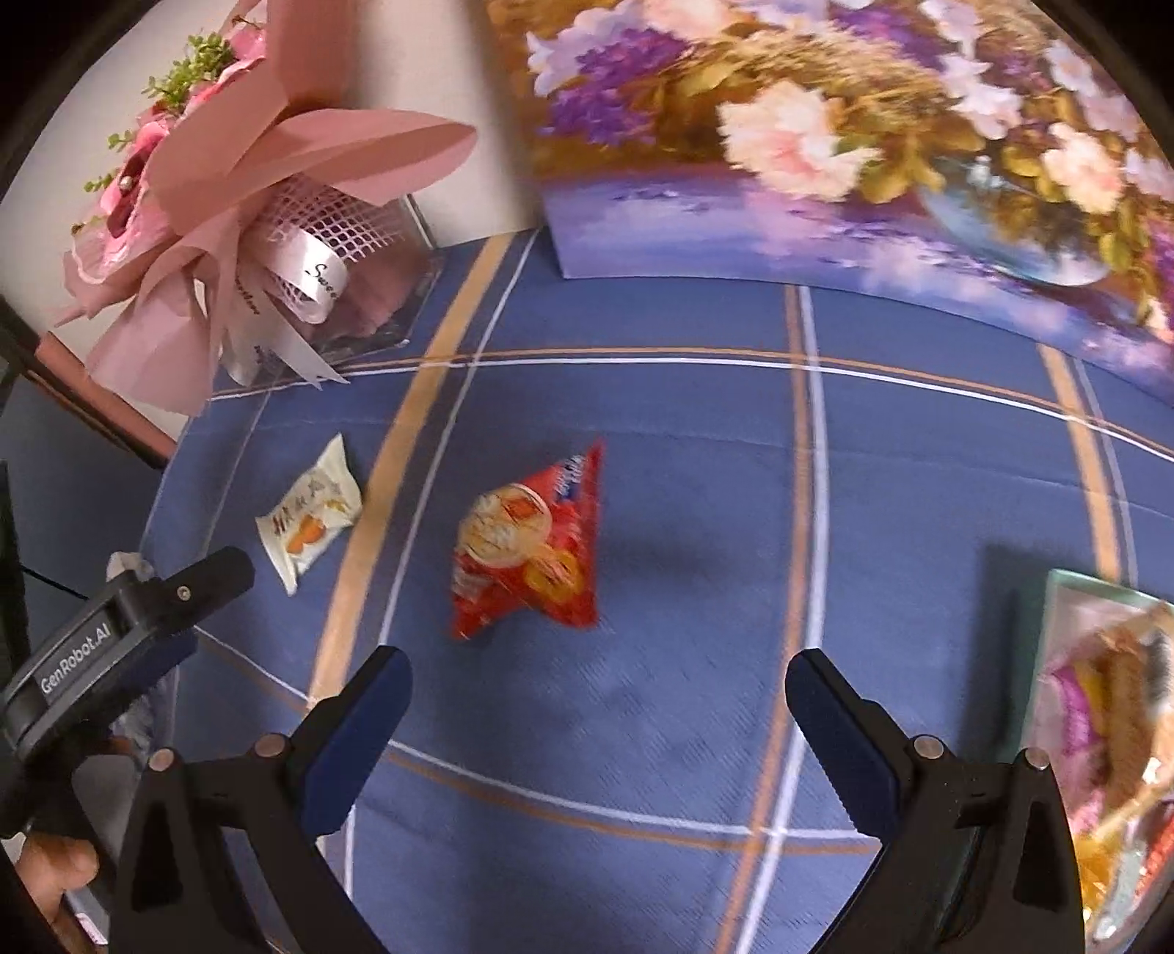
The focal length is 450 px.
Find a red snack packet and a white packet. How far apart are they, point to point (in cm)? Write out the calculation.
Red snack packet: at (527, 538), depth ≈ 15.6 cm
White packet: at (323, 501), depth ≈ 23.1 cm
Difference in the image plane ≈ 13.7 cm
Depth difference = 23.1 − 15.6 = 7.5 cm
Total distance = √(difference in the image plane² + depth difference²) = √(13.7² + 7.5²) = 15.6 cm
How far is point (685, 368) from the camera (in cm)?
22.9
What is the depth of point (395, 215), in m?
0.212
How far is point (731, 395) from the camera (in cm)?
21.7
